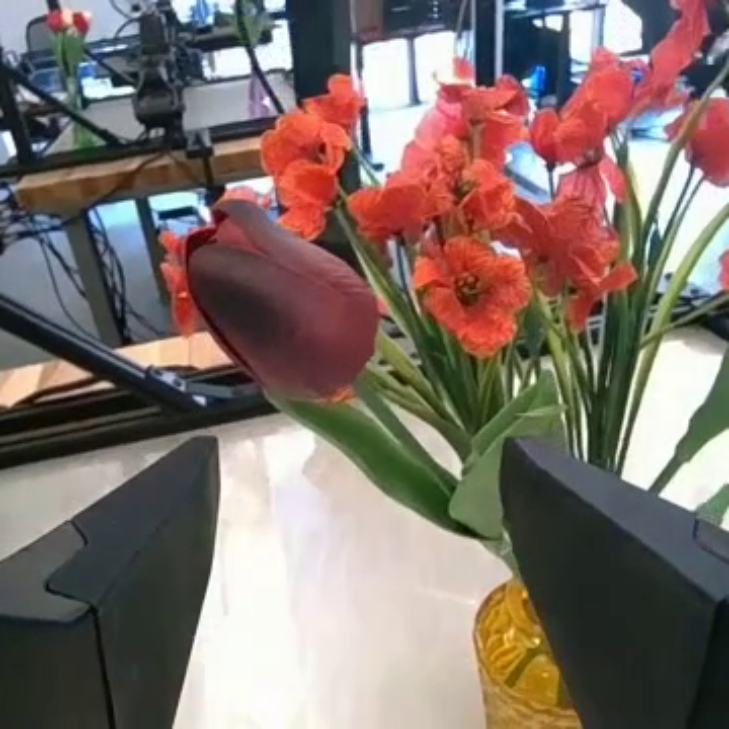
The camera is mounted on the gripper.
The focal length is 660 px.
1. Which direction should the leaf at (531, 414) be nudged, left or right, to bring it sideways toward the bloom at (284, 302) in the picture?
left
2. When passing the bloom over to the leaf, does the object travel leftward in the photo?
no
